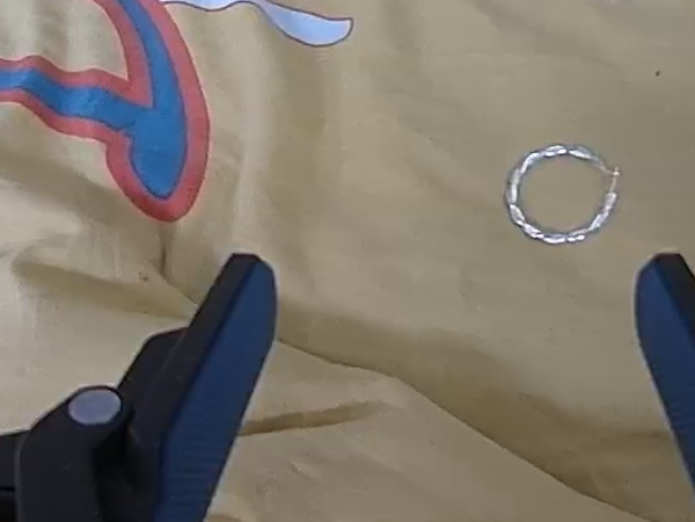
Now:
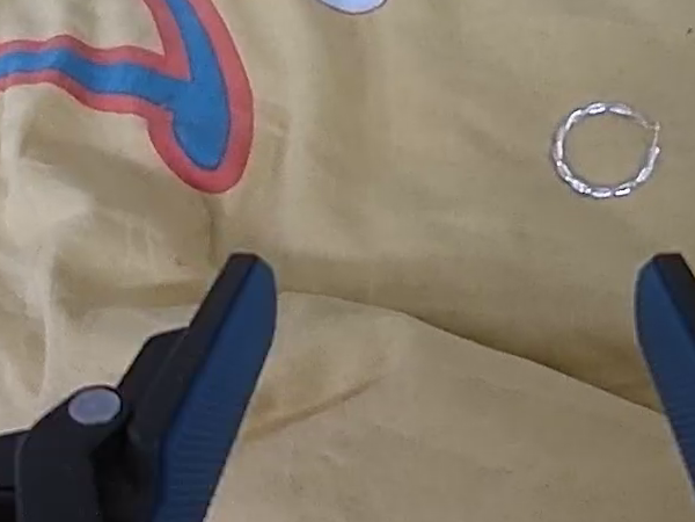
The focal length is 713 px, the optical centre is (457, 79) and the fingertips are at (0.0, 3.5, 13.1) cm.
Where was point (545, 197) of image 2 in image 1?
[495, 241]
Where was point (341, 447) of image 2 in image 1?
[311, 461]
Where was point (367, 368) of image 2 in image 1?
[326, 394]
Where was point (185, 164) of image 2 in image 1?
[140, 191]
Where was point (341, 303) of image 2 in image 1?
[281, 339]
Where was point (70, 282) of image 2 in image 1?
[21, 299]
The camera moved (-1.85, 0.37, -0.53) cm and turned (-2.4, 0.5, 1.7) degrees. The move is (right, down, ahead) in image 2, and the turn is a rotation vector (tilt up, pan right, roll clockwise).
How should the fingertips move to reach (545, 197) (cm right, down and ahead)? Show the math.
Match in image 1: (495, 241)
Lens distortion: small
With the camera's turn undone = (495, 241) rotated by (2.4, -0.5, -1.7) degrees = (493, 209)
Disparity in x = 493 - 545 = -52 px
Pixels from centre = 493 - 457 = 36 px
Depth = (focal length * move right - pixels from centre * move ahead) / disparity = (713 * (-1.85) - 36 * (-0.53)) / (-52) = (-1319.05 - (-19.08)) / (-52) = -1299.97 / (-52) = 25.0 cm
Right of the camera = (x - centre x) * depth / focal length = (545 - 457) * 25.0 / 713 = 3.1 cm
Down from the camera = (y - centre y) * depth / focal length = (197 - 79) * 25.0 / 713 = 4.1 cm
Offset = (right, down, depth) - fingertips = (3.1, 4.1, 25.0) - (0.0, 3.5, 13.1) = (3.1, 0.6, 11.9) cm
Between the fingers? no
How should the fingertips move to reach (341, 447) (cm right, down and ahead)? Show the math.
Match in image 1: (311, 461)
Lens distortion: too large to triangulate
Depth by eye ≈ 17.8 cm
Right of the camera ≈ -3.2 cm
Down from the camera ≈ 10.2 cm
Offset = (right, down, depth) - fingertips = (-3.2, 10.2, 17.8) - (0.0, 3.5, 13.1) = (-3.2, 6.7, 4.7) cm
Between the fingers? no
